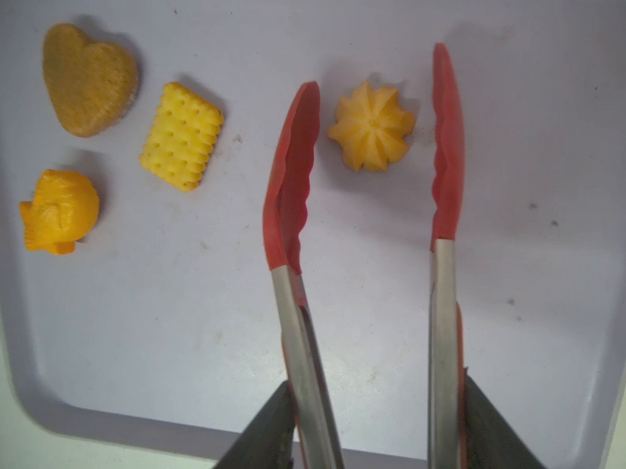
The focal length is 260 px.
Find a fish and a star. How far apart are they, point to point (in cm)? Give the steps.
Fish: pixel (59, 212), depth ≈ 14.7 cm
Star: pixel (370, 131), depth ≈ 13.4 cm
Offset across the image ≈ 17.7 cm
Depth offset = 14.7 - 13.4 = 1.3 cm
Total distance = √(offset across the image² + depth offset²) = √(17.7² + 1.3²) = 17.7 cm
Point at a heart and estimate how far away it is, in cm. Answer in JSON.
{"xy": [88, 79], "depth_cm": 14.3}
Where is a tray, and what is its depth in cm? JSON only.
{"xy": [168, 325], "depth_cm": 17.7}
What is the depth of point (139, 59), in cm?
15.5
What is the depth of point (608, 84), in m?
0.135
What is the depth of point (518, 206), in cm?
14.9
